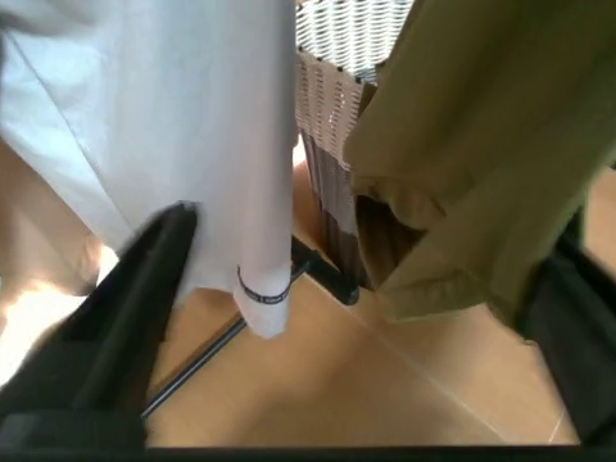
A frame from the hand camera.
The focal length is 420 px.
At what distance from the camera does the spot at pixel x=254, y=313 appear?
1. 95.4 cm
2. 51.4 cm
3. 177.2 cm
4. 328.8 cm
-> 2
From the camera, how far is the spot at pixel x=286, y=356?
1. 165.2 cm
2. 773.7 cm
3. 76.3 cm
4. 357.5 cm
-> 3
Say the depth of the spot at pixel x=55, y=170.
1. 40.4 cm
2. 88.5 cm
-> 1
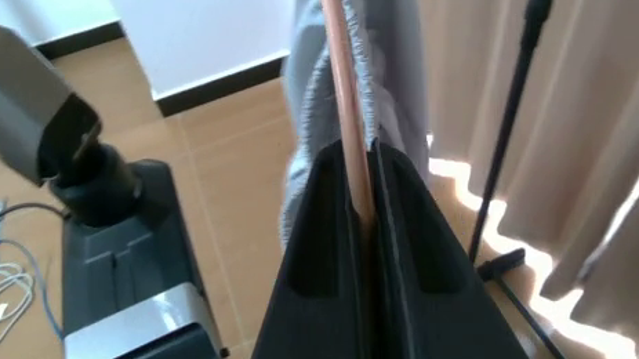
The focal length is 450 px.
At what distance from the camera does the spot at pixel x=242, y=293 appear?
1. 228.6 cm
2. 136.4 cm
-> 2
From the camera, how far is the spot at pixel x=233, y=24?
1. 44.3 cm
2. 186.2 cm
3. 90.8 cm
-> 2
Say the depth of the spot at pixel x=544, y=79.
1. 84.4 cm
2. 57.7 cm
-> 1
